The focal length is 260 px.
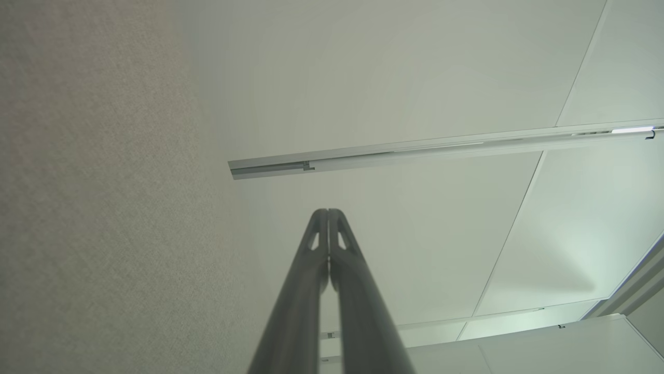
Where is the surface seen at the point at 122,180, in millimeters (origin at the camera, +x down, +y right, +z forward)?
(-1, -141, 170)

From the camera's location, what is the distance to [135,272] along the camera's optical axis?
0.574ft

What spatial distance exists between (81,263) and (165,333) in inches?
3.83

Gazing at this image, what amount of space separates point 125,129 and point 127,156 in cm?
2.0

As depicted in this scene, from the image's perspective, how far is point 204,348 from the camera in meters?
0.25

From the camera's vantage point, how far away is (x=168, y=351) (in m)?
0.20

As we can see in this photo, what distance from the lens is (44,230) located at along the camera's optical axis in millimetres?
119

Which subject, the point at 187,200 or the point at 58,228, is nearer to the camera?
the point at 58,228

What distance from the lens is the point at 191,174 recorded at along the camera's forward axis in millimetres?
267

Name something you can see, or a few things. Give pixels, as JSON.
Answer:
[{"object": "metal rail", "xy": [415, 151]}]

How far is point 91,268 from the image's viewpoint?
143mm

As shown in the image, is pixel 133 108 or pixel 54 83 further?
pixel 133 108

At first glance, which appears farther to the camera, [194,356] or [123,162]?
[194,356]

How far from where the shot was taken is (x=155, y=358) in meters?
0.19

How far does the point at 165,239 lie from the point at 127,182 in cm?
5.9

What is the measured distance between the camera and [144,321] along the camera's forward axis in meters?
0.18

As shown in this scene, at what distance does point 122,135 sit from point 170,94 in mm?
90

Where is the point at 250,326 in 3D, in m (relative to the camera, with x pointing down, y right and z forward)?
(0.231, -0.125, 0.403)
